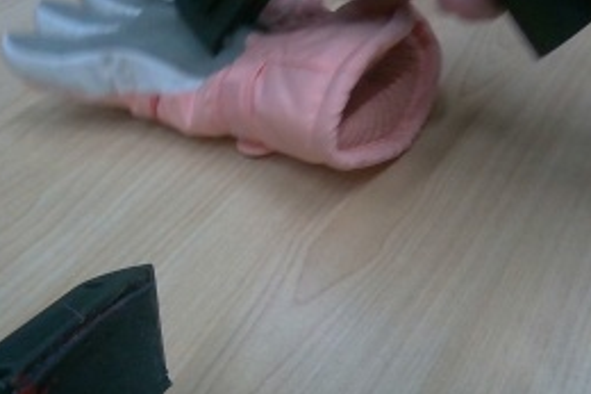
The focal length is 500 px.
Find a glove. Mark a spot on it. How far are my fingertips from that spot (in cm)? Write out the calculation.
Where the fingertips would meet: at (390, 304), depth ≈ 11.4 cm
Glove: at (317, 87), depth ≈ 17.3 cm
Forward = object depth - fingertip depth = 17.3 - 11.4 = 5.9 cm
Right of the fingertips ≈ -2.0 cm
Down from the fingertips ≈ -7.2 cm
Straight-line distance = √(forward² + right² + down²) = √(5.9² + (-2.0)² + (-7.2)²) = 9.5 cm
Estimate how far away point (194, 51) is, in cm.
20.6
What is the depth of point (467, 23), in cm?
26.4
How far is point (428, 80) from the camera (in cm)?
20.0
